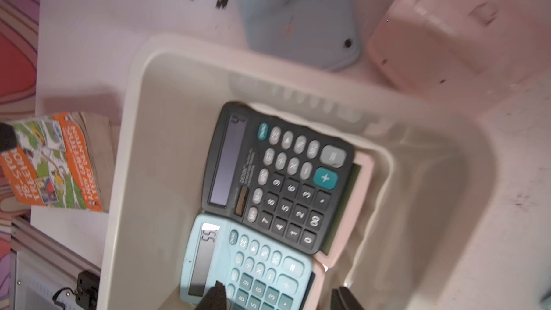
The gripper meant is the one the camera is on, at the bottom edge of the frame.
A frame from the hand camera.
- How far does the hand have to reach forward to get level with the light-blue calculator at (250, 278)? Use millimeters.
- 110 millimeters.
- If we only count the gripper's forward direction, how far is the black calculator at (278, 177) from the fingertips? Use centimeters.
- 13.5 centimeters.
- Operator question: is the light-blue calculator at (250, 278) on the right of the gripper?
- No.
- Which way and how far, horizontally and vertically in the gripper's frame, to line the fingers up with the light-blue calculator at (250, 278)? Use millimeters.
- Left: 40 millimeters, down: 118 millimeters.
